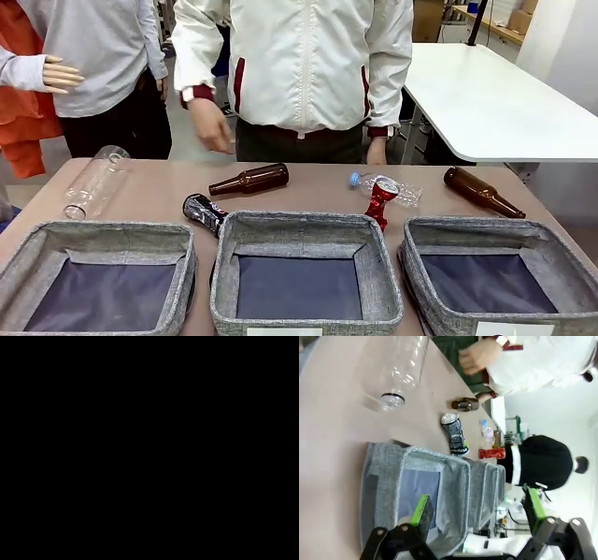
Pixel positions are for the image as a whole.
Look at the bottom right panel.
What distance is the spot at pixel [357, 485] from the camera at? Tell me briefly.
The depth is 243 mm.

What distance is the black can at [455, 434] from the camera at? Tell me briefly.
The depth is 482 mm.

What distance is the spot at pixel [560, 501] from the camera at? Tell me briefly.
The depth is 2740 mm.

